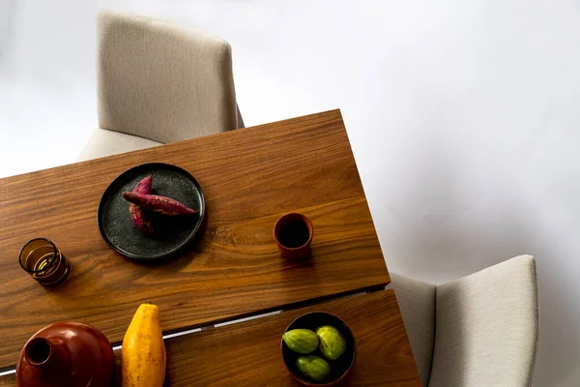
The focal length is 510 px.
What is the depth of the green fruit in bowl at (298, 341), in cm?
88.1
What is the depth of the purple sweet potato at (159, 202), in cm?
107.8
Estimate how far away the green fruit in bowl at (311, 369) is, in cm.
89.2
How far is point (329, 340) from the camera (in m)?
0.891
